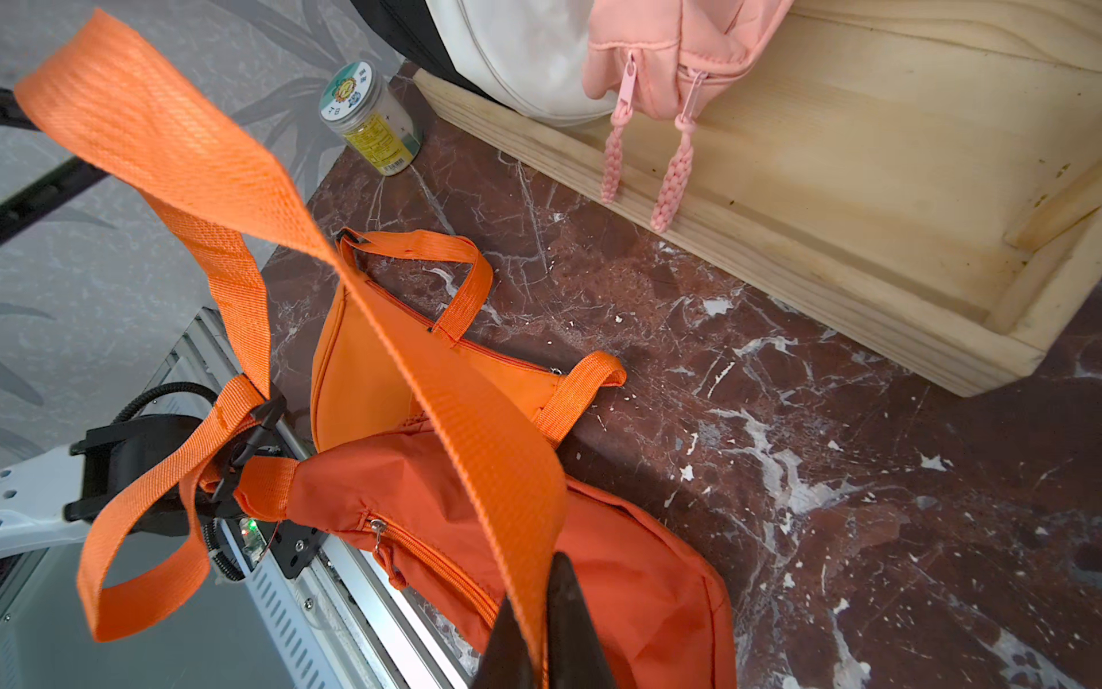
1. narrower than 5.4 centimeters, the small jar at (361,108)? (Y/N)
N
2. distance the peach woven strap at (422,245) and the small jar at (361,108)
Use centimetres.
~15.0 centimeters
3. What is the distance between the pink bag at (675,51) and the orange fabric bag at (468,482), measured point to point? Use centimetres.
~25.2 centimeters
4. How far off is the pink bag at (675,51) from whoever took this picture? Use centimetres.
~22.1 centimeters
